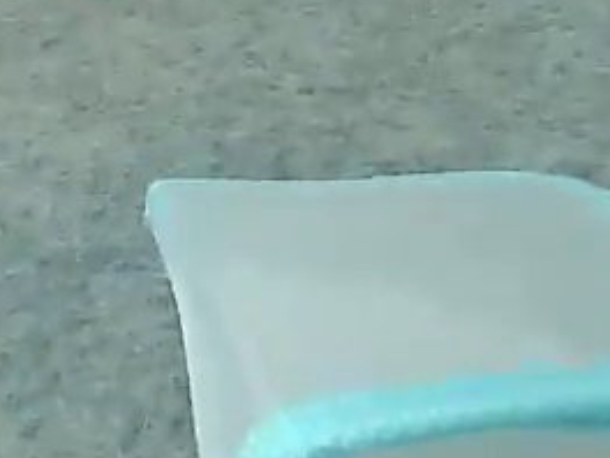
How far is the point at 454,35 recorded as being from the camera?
1.340 ft

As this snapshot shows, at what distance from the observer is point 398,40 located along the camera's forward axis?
409 millimetres

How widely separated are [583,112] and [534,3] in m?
0.07

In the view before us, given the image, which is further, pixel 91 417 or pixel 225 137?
pixel 225 137

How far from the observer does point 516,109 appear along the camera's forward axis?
1.230 feet

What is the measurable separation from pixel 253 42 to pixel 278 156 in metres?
0.07

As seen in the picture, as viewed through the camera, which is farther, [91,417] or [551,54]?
[551,54]

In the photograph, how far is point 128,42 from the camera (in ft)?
1.40

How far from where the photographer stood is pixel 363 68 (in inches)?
15.74

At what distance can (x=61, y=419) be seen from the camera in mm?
297

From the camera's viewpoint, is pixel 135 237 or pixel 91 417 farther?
pixel 135 237

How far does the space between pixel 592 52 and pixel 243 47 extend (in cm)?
13.2

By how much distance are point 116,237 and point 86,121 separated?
63 millimetres

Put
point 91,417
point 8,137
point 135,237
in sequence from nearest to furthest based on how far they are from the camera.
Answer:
point 91,417
point 135,237
point 8,137

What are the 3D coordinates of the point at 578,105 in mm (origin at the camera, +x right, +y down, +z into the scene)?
(97, -43, 373)

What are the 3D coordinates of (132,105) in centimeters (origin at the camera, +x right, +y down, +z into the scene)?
(-6.4, -4.5, 39.7)

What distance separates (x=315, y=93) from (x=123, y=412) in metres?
0.15

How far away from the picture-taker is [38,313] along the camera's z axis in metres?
0.33

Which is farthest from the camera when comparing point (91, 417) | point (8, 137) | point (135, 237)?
point (8, 137)

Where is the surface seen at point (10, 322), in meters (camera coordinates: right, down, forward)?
(-0.092, 0.029, 0.326)

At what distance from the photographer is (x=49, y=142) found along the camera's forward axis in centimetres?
38.6

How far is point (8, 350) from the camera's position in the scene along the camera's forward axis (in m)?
0.32
